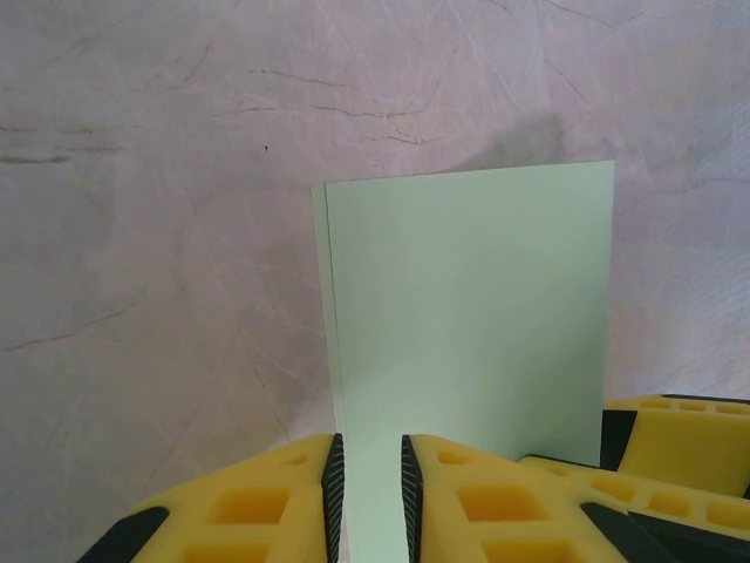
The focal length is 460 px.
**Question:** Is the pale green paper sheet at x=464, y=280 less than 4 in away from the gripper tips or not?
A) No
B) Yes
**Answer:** B)

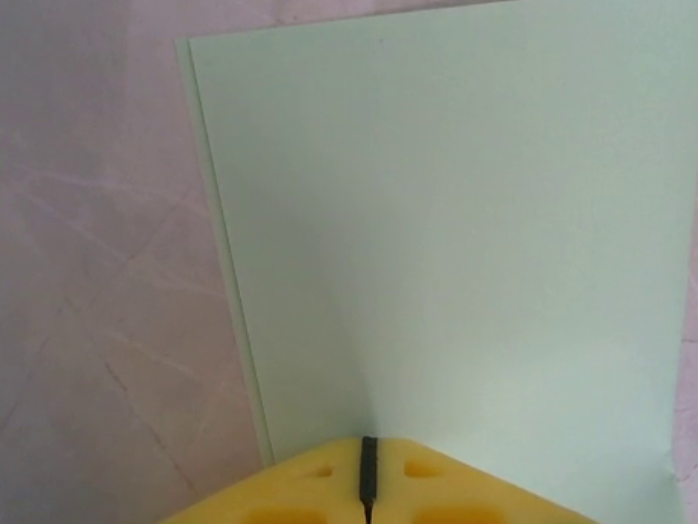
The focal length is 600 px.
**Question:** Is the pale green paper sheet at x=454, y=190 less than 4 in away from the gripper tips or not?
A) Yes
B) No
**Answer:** A)

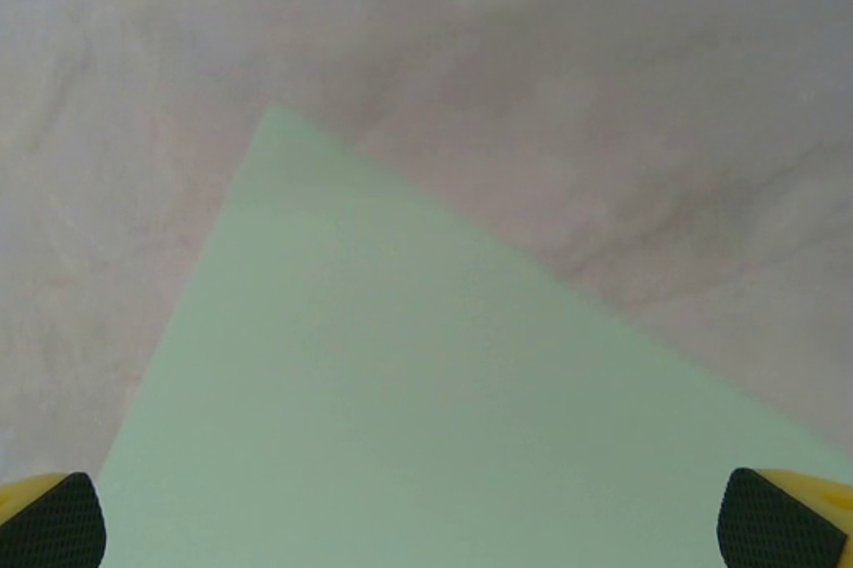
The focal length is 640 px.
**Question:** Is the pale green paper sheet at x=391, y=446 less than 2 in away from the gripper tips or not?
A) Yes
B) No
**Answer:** B)

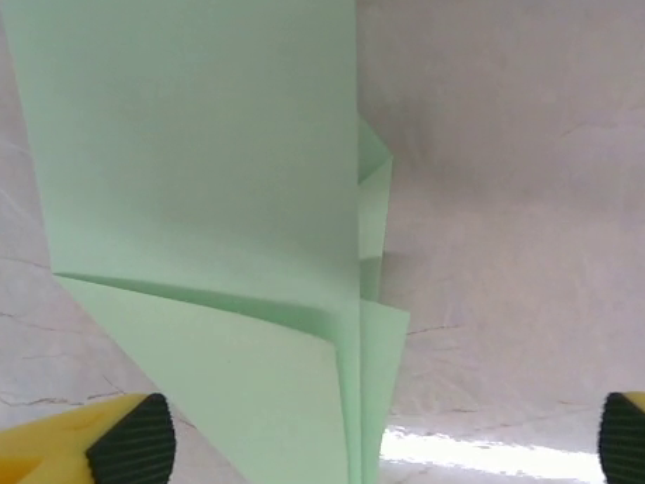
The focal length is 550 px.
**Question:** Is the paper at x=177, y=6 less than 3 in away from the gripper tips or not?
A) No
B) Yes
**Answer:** A)

